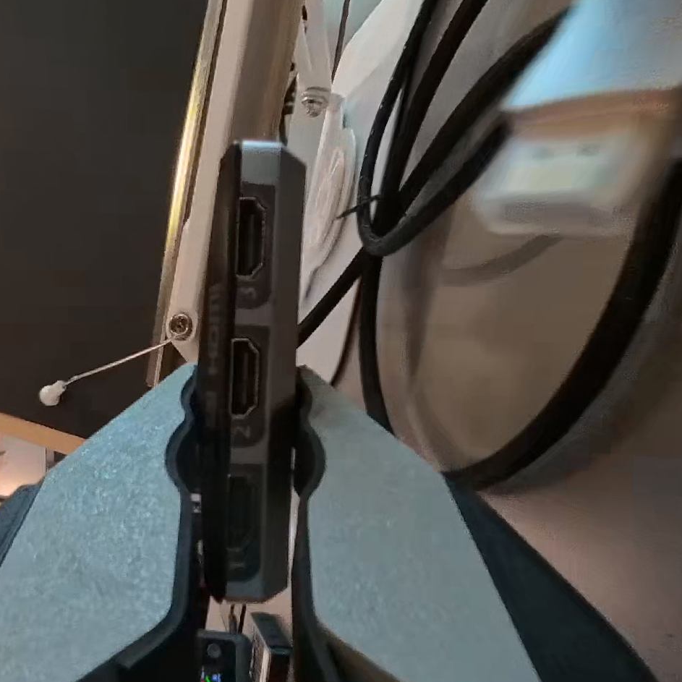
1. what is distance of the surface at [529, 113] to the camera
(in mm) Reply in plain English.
Looking through the camera, the surface at [529, 113] is about 71 mm away.
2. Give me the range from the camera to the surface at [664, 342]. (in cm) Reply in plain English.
The camera is separated from the surface at [664, 342] by 13.5 cm.
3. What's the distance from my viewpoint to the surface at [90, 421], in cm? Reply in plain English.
From where the picture was taken, the surface at [90, 421] is about 27.0 cm away.
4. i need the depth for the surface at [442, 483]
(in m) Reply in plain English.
Measured from the camera, the surface at [442, 483] is 0.096 m away.
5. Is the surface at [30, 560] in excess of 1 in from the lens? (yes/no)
Yes.
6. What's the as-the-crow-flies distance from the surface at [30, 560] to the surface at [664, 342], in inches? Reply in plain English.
The surface at [30, 560] and the surface at [664, 342] are 5.0 in apart.
